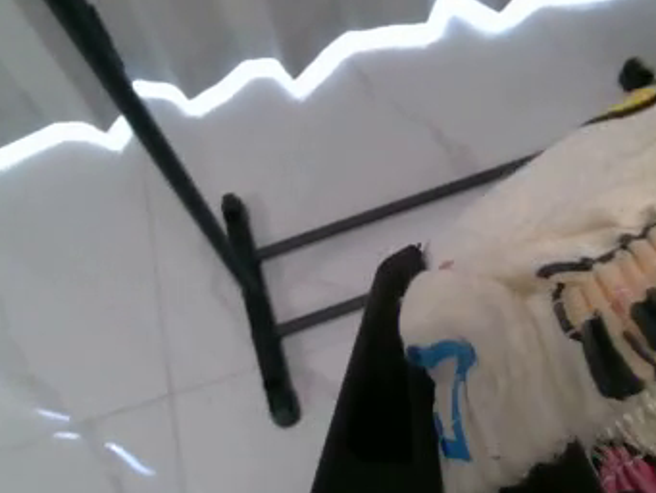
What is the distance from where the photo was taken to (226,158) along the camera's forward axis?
1129 mm

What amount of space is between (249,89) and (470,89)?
1.334 ft

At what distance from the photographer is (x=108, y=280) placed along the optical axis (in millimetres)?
1034

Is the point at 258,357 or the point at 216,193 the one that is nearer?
the point at 258,357

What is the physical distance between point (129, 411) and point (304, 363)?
0.26m

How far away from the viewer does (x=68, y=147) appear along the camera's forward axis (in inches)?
46.80

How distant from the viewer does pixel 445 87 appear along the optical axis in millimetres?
1133

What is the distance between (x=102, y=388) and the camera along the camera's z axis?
0.94 metres

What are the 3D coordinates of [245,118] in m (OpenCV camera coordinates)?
(-0.146, -0.230, 1.165)

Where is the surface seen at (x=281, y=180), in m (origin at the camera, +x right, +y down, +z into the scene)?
(-0.076, -0.112, 1.088)

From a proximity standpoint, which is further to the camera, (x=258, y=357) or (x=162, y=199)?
(x=162, y=199)

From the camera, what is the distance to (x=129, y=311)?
99.9 centimetres

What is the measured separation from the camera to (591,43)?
113.1 centimetres

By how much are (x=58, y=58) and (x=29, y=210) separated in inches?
10.36

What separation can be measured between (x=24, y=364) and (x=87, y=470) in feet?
0.69

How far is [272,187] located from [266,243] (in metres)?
0.11

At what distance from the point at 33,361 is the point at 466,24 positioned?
955 millimetres

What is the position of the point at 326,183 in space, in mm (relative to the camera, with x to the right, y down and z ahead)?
(0, -104, 1070)

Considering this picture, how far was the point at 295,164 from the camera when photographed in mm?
1101

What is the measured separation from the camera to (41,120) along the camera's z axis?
1.17 meters

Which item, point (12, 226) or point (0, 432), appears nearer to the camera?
point (0, 432)
